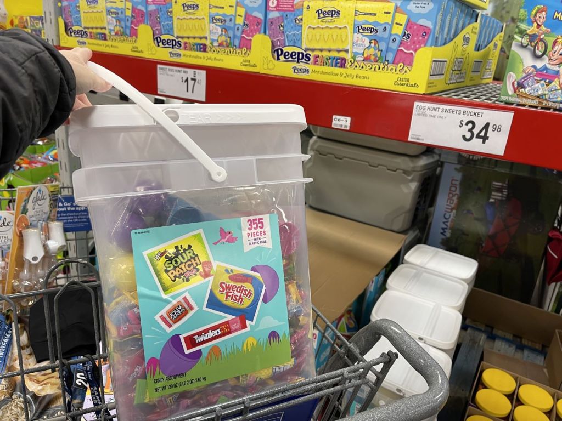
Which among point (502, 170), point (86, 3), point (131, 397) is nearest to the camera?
point (131, 397)

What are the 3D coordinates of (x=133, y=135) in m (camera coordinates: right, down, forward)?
(-0.17, -0.08, 0.46)

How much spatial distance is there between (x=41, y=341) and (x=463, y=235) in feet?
4.37

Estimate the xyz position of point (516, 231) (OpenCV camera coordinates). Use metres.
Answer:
(0.80, 0.07, 1.39)

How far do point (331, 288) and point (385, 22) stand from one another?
0.64m

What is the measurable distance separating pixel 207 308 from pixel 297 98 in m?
0.51

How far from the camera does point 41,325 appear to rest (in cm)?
70

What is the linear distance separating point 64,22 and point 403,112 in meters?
1.01

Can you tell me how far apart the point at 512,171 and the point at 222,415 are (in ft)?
4.31

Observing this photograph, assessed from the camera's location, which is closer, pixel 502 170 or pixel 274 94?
pixel 274 94

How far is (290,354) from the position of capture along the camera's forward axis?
0.52 metres

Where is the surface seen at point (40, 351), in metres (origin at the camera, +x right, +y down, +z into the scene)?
(-0.40, 0.23, 0.68)

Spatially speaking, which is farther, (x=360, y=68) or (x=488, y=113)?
(x=360, y=68)

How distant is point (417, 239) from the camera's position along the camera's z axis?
4.99ft

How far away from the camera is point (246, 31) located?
0.88 meters

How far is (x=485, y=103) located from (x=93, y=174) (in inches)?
23.1

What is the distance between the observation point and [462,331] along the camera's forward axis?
136 centimetres

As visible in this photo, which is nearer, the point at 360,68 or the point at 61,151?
the point at 360,68

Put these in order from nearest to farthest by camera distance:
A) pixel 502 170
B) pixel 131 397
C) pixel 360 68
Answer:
pixel 131 397
pixel 360 68
pixel 502 170

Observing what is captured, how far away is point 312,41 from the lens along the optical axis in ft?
2.65

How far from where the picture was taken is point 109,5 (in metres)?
1.05

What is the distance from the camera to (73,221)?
0.86 metres

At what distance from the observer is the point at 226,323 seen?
48cm
